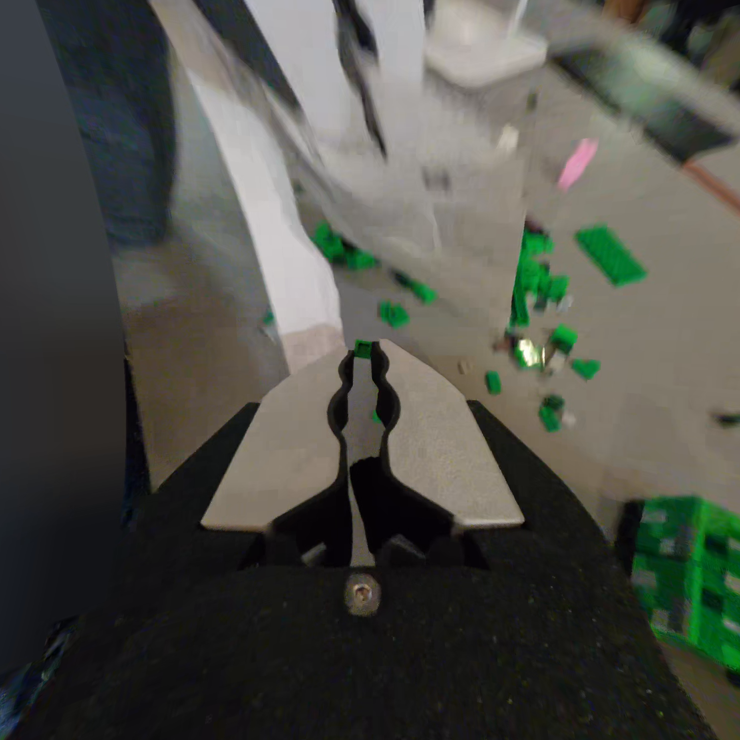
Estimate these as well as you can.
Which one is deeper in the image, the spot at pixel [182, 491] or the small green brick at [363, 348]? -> The small green brick at [363, 348] sits farther back.
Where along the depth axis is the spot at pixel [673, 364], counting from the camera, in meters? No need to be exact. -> Approximately 0.26 meters.
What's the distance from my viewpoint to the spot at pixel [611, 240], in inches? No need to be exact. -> About 12 inches.
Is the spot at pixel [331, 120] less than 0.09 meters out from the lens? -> No.
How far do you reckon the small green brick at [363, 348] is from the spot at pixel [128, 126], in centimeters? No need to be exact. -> The distance is about 19 centimeters.
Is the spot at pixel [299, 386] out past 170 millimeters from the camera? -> No.
